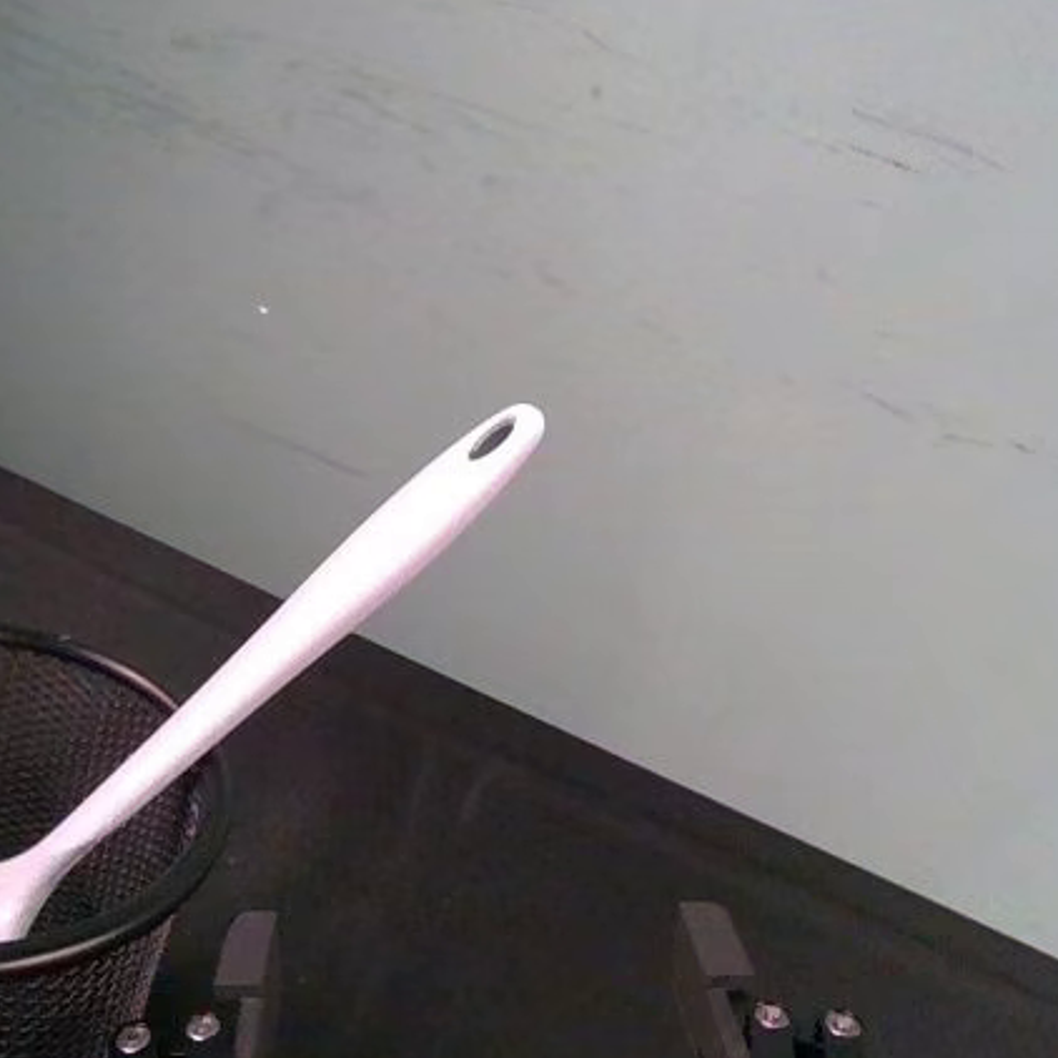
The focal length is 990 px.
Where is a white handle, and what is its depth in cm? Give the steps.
Location: (442, 500)
Endpoints: (51, 858), (537, 412)
Apparent span = √((537 − 51)² + (858 − 412)²) = 660 px
Actual span ≈ 12.8 cm
Distance from the camera = focal length × actual span ÷ apparent span = 990 × 12.8 ÷ 660 = 19.2 cm
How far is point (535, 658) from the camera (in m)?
0.776
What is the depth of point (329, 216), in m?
0.698
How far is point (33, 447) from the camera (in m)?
0.846
